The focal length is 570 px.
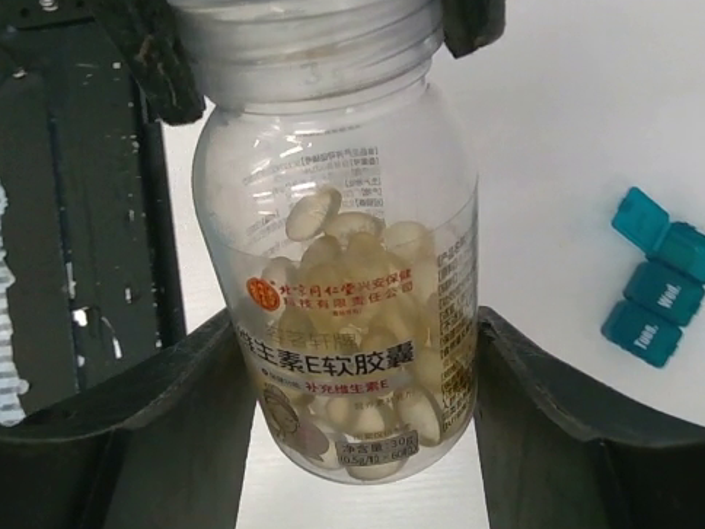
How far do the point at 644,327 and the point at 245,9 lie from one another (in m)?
0.336

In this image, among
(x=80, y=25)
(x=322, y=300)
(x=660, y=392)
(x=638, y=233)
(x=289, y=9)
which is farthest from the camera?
(x=80, y=25)

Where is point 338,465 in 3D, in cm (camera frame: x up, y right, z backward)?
(-3.9, -0.3, -11.3)

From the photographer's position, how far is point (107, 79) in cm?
39.7

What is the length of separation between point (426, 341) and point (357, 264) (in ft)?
0.072

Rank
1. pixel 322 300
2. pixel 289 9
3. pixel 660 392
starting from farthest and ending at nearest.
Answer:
pixel 660 392 > pixel 322 300 > pixel 289 9

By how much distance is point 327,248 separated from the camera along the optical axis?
0.305 feet

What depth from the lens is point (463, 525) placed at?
37.4 cm

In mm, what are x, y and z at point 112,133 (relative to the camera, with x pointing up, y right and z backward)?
(91, -165, -396)

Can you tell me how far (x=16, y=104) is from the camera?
0.402m

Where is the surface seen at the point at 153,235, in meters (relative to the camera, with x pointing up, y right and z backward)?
(0.020, -0.137, -0.397)

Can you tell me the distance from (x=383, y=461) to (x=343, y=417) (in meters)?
0.014

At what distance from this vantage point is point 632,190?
0.326 m

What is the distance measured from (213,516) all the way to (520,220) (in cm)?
30.4

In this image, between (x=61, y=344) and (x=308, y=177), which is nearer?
(x=308, y=177)

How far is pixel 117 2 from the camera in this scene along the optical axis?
7.0 cm

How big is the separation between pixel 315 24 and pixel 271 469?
360 mm

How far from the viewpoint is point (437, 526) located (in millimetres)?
376

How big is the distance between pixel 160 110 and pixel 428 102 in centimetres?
4.3

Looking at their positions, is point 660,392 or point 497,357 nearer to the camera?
point 497,357

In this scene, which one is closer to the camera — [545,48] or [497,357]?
[497,357]

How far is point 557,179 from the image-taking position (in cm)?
36.6

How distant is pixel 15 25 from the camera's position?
400mm
